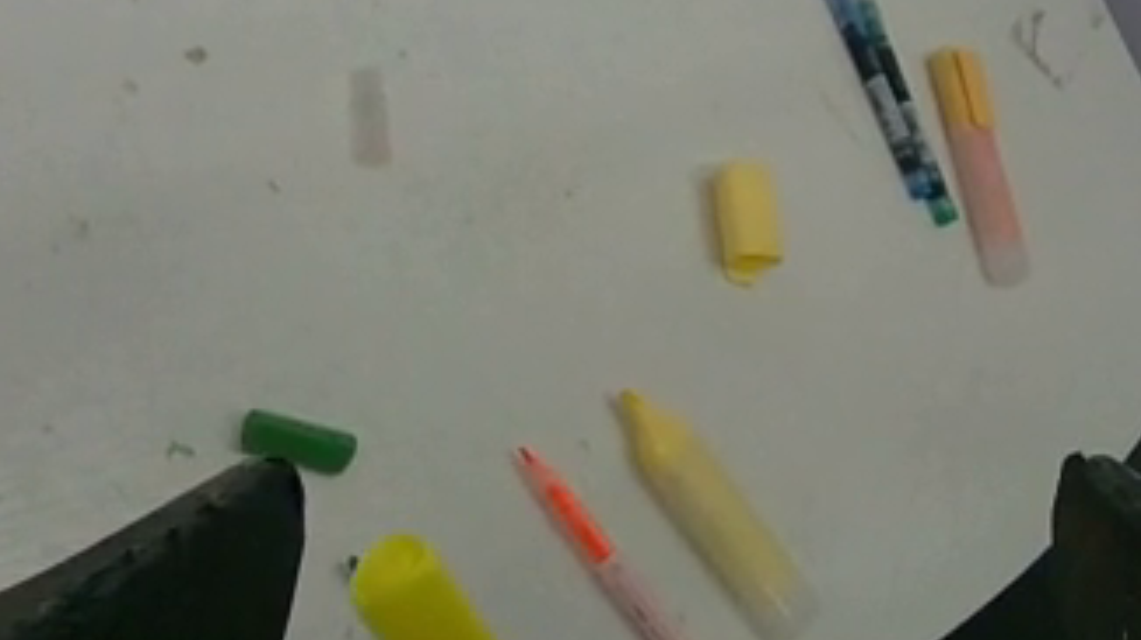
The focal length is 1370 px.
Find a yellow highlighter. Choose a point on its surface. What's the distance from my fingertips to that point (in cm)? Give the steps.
Where the fingertips would meet: at (694, 477), depth: about 14.8 cm
Yellow highlighter: at (691, 484), depth: about 46.5 cm
Forward = object depth - fingertip depth = 46.5 - 14.8 = 31.7 cm
Right of the fingertips: about -1.9 cm
Down from the fingertips: about 5.5 cm
Total distance = sqrt(forward^2 + right^2 + down^2) = sqrt(31.7^2 + (-1.9)^2 + 5.5^2) = 32.2 cm
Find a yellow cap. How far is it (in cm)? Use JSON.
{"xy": [411, 599], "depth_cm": 17.6}
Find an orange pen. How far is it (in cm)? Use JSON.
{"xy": [628, 592], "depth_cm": 43.9}
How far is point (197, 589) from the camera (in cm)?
11.7
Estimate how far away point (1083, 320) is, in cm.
66.1
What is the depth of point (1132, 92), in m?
0.774
